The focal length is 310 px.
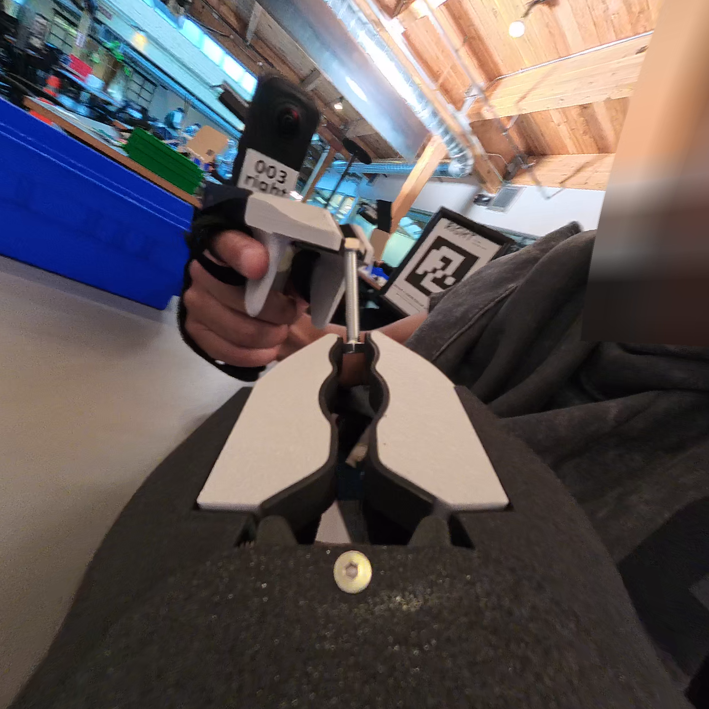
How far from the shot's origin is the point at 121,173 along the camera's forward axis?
17.11 inches

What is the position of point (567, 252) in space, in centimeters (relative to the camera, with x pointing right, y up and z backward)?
(23.1, 11.0, -33.2)

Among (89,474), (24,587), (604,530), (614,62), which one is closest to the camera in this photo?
(24,587)

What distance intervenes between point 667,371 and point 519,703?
12.65 inches

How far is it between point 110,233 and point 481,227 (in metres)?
0.763

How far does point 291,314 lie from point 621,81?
12.309ft

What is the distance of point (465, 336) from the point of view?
1.207 ft

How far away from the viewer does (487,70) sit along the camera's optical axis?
11.524 ft

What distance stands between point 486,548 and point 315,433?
4.4 cm

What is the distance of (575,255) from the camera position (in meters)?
0.325

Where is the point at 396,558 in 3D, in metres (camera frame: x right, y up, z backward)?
(0.007, -0.034, -0.050)

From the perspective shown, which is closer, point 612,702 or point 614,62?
point 612,702

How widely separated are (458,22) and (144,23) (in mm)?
4970

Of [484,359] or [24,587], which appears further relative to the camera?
[484,359]

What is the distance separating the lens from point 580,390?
303 mm

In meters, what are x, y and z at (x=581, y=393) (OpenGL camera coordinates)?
(0.226, -0.040, -0.302)

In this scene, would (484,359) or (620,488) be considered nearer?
(620,488)

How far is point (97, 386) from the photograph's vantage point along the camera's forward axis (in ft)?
0.730

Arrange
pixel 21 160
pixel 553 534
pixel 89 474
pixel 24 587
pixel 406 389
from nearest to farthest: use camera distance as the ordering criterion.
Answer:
pixel 553 534 < pixel 406 389 < pixel 24 587 < pixel 89 474 < pixel 21 160

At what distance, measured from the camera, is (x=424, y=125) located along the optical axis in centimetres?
398.5

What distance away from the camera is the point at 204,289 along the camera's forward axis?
204 millimetres

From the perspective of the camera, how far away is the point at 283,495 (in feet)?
0.210

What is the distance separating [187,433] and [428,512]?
22.2 centimetres
